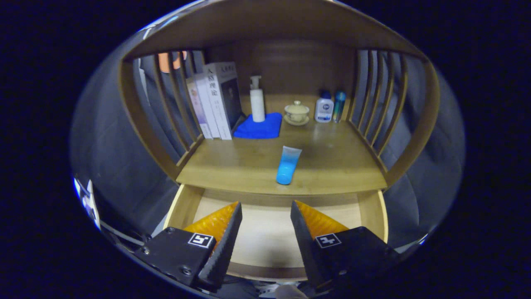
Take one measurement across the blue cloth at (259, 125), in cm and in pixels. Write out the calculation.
Real size ≈ 13.3 cm
Opposite edges: (238, 126), (280, 125)
Size in pixels = sqrt((280 - 238)^2 + (126 - 125)^2) = 42 px
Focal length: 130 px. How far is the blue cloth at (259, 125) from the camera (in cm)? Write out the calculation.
Distance = focal length * real size / size in pixels = 130 * 13.3 / 42 = 41.2 cm
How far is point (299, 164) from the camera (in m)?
0.302
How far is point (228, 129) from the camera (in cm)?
36.7
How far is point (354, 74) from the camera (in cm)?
30.7
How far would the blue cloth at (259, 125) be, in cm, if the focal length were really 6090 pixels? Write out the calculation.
Distance = focal length * real size / size in pixels = 6090 * 13.3 / 42 = 1928.5 cm
